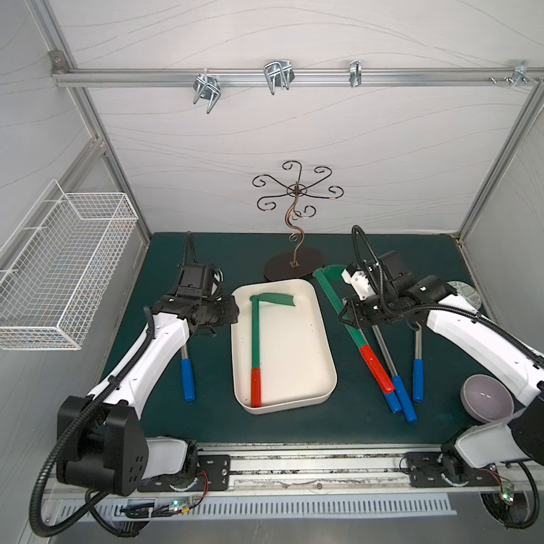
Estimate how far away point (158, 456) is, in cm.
54.8
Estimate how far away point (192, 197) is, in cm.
113.7
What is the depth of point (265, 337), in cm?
96.7
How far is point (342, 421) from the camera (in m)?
0.829
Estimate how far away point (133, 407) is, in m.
0.420
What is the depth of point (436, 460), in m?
0.766
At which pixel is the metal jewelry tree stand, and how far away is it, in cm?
(295, 189), 90.9 cm
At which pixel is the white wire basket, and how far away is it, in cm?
(75, 243), 77.7 cm
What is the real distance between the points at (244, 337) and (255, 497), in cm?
38.9
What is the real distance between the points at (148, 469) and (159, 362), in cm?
14.6
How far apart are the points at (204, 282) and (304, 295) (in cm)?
43.4
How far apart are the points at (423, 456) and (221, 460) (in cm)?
47.0
